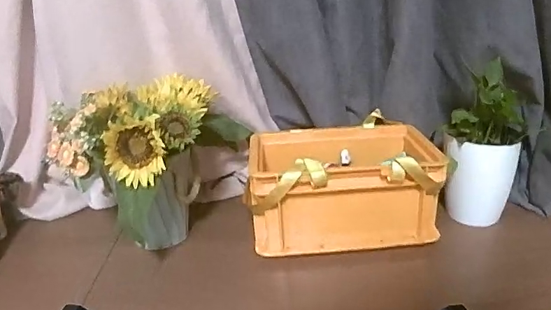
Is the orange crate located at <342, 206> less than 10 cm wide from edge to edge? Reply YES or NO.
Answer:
NO
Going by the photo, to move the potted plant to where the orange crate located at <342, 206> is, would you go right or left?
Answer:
left
